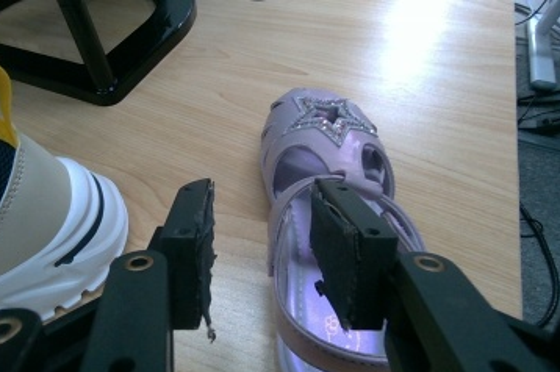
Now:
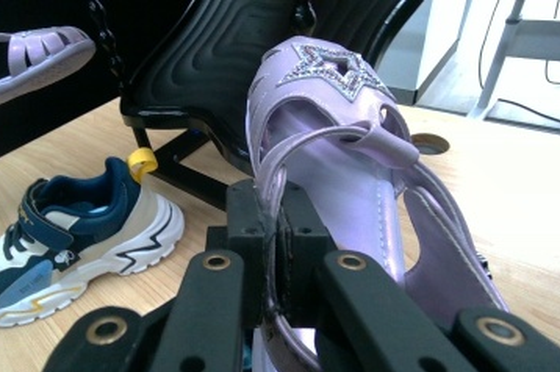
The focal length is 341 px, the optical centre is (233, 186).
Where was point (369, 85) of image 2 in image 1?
moved
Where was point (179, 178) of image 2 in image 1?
out of view
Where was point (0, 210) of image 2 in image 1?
out of view
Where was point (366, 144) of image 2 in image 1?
moved
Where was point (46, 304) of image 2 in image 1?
out of view
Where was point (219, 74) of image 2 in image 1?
out of view
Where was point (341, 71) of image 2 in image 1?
moved
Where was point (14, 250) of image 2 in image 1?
out of view
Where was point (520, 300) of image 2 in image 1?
hidden
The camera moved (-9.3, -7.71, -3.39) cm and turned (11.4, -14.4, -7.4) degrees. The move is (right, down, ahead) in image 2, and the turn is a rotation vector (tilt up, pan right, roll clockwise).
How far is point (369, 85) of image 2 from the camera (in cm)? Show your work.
Match in image 1: it moved, so can't triangulate
Estimated depth: about 11.8 cm
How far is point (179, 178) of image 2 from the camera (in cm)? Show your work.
Match in image 1: out of view, so can't triangulate
Estimated depth: about 42.8 cm
